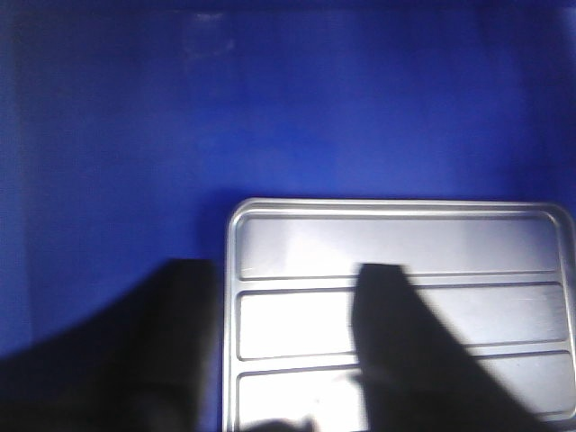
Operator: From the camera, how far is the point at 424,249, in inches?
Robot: about 10.5 inches
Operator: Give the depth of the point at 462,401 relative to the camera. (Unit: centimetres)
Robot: about 6.2 centimetres
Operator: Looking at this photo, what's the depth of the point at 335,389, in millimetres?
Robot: about 238 millimetres
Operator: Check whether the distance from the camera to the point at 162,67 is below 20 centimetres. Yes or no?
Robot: no
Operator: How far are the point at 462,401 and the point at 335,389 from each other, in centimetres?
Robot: about 19.0 centimetres
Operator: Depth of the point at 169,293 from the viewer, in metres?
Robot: about 0.090 metres
